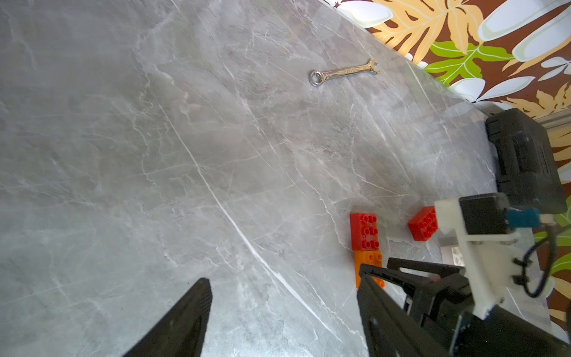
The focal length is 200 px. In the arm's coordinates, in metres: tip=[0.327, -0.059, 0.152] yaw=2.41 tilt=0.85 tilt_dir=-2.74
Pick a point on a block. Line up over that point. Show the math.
Block: pixel (423, 225)
Spot straight below the gripper: (228, 260)
Error right in the image ≈ 0.307 m
Error up in the image ≈ 0.040 m
Image right, in the arm's axes = (cos(yaw), sin(yaw)) = (cos(2.41), sin(2.41)) = (-0.744, 0.668)
Image up, in the arm's axes = (-sin(yaw), cos(yaw)) = (-0.668, -0.744)
Move = error right × image right + error up × image up = 0.307 × (-0.744, 0.668) + 0.040 × (-0.668, -0.744) = (-0.255, 0.175) m
New position = tip + move = (0.327, -0.059) + (-0.255, 0.175) = (0.072, 0.116) m
Distance to move = √((-0.255)² + 0.175²) = 0.309 m
Lined up before the move (within 0.02 m)? 0.309 ≥ 0.02, so no
